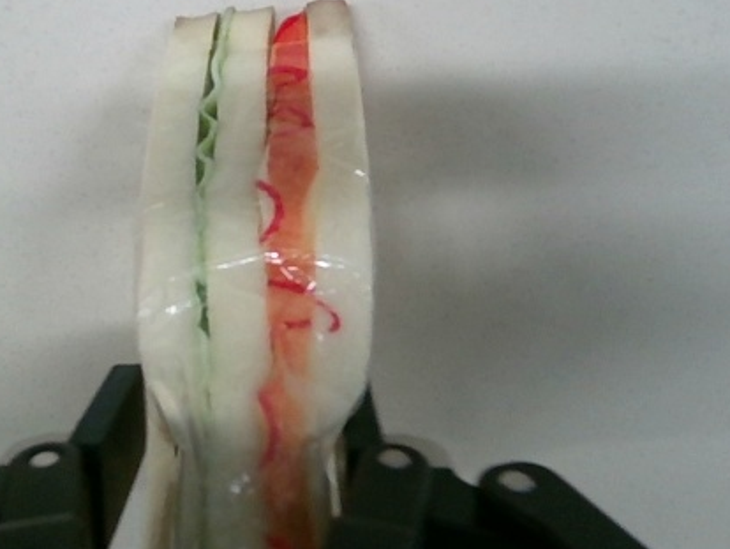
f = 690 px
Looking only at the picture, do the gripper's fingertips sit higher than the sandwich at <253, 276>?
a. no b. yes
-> a.
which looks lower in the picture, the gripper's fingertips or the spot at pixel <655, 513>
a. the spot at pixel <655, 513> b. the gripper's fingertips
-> a.
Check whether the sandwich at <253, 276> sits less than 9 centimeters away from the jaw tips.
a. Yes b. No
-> a.
